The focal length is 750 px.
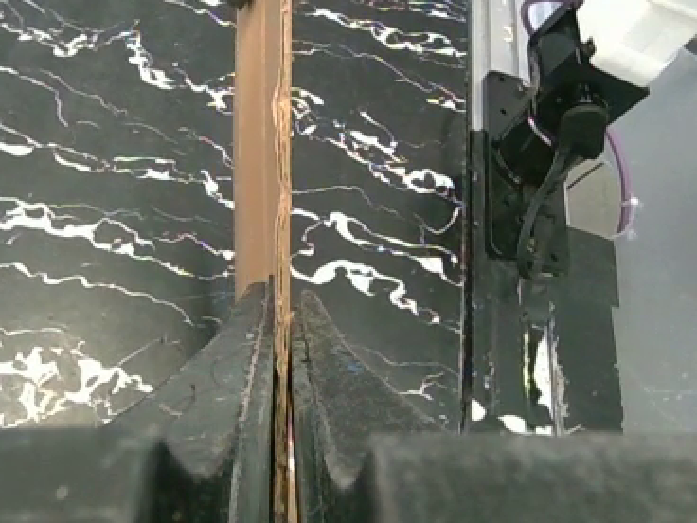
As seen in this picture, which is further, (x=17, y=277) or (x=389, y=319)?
(x=389, y=319)

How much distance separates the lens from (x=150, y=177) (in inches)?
20.54

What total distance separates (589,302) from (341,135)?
0.770ft

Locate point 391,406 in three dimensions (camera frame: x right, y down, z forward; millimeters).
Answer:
(5, 17, 89)

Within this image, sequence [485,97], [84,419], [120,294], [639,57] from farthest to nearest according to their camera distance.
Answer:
1. [485,97]
2. [639,57]
3. [120,294]
4. [84,419]

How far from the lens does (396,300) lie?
541 mm

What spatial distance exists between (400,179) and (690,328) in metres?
0.26

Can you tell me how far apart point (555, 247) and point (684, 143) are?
0.758 ft

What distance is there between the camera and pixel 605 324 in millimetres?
592

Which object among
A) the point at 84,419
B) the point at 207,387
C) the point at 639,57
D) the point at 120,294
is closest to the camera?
the point at 207,387

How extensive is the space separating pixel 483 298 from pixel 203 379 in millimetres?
488

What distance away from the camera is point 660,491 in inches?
1.31

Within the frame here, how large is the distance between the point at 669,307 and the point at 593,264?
70 millimetres

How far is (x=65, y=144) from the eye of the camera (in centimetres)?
51.1

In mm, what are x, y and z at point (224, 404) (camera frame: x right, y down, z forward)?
(-15, 17, 88)

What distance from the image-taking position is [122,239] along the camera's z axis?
491 mm

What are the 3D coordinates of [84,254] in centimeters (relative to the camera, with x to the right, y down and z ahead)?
(-17.3, -0.4, 47.7)

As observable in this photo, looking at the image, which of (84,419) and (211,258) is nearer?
(84,419)

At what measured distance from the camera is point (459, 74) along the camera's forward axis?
0.68m

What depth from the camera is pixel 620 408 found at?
1.832 feet

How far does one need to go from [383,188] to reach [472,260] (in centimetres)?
8.8

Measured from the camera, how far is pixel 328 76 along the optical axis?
62.5 cm
